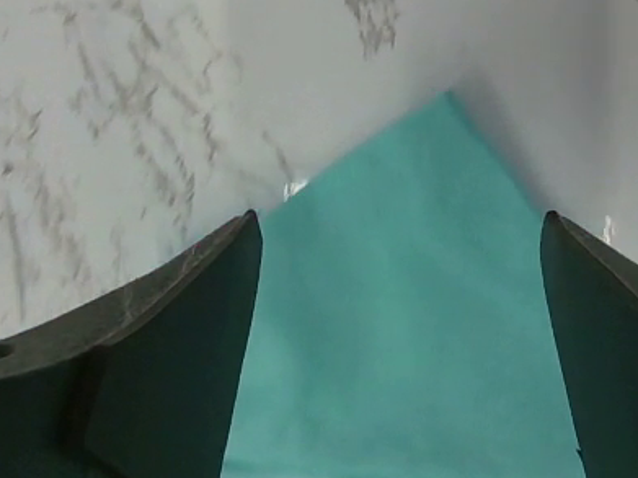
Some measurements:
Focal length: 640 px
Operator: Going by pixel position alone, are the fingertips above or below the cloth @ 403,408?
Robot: above
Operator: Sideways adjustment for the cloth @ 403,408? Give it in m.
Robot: right 0.001
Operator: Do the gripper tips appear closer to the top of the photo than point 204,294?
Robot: yes
